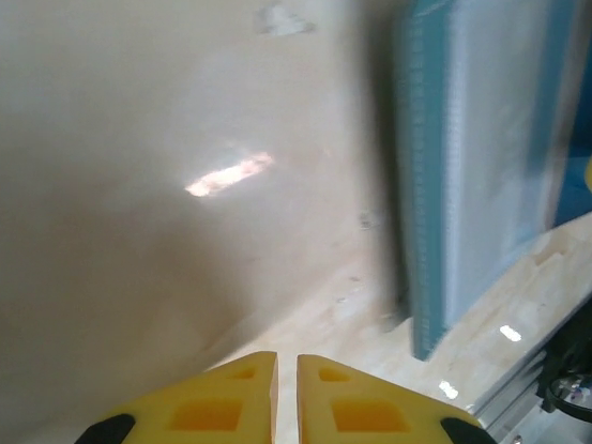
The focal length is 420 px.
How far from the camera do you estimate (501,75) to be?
102 millimetres

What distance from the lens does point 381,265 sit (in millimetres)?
122

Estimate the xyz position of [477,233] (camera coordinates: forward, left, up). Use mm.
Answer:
(123, -53, -3)

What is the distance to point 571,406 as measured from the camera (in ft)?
0.93

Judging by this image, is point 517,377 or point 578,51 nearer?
point 578,51

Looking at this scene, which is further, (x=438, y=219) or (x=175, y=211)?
(x=438, y=219)

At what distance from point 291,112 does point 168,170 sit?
0.03 meters

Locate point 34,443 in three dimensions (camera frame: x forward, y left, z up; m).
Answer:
(0.078, 0.050, -0.042)

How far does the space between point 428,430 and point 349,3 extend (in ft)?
0.25

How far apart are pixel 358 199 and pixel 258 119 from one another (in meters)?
0.04

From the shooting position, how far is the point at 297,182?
92 millimetres

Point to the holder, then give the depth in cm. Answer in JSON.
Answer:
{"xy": [485, 174], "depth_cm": 11.5}

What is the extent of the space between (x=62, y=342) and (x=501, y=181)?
0.382 ft

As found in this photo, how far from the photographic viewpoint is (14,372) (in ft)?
0.23

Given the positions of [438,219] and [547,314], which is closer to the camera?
[438,219]

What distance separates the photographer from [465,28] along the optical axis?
8.6 centimetres

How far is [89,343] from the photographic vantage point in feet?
0.25

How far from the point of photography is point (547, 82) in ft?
0.38
